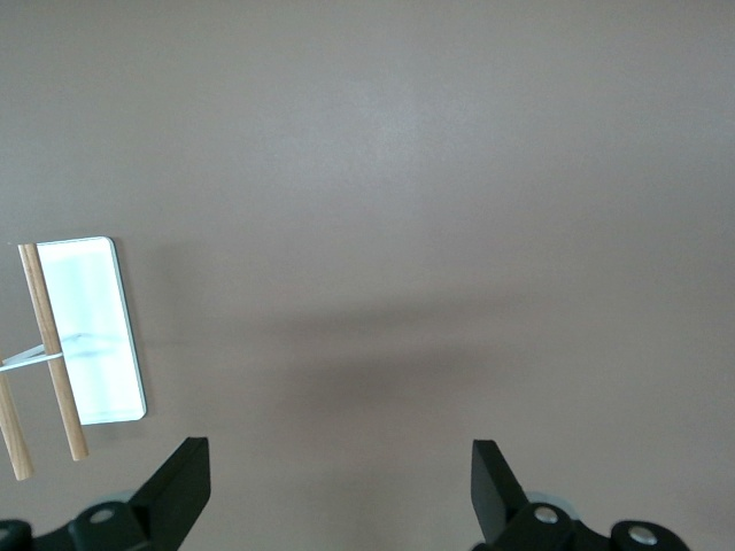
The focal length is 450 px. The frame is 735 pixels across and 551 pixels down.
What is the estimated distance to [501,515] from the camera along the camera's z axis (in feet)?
0.379

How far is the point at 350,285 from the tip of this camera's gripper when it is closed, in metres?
0.388

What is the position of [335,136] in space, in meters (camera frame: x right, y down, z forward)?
(-0.041, -0.169, 0.520)

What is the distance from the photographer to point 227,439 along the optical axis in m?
0.586

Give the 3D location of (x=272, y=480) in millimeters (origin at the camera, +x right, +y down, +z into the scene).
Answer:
(-132, 268, 594)

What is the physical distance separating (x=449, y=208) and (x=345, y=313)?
0.592ft

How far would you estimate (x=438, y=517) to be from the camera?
59.7 cm

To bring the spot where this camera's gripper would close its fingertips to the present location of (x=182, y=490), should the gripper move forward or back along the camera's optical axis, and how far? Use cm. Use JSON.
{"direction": "back", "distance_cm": 3.6}

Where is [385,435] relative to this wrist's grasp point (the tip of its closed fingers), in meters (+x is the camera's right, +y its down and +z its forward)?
(0.029, 0.140, 0.415)

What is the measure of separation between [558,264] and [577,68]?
0.737 feet

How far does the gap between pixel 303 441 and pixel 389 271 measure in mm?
252

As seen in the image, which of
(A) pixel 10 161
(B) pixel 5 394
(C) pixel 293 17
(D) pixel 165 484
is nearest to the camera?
(D) pixel 165 484

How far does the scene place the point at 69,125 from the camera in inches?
20.69

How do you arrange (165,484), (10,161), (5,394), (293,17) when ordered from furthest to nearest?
(10,161) > (293,17) > (5,394) > (165,484)

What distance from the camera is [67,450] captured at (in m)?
0.595

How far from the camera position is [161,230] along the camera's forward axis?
54.3 cm

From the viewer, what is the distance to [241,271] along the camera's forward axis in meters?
0.549

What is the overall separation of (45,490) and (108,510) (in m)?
0.673

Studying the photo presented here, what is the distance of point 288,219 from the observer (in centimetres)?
53.7

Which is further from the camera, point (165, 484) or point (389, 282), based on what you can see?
point (389, 282)

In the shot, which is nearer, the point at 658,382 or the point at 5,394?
the point at 5,394

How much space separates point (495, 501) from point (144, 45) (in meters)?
0.590

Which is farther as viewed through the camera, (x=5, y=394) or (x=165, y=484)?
(x=5, y=394)

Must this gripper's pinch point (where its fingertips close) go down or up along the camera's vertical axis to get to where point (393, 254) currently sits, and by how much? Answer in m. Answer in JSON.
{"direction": "up", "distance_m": 0.094}

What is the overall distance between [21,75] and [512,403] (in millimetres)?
714

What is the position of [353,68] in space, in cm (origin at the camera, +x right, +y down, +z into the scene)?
(-2.0, -24.3, 50.7)

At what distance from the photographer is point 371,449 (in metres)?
0.583
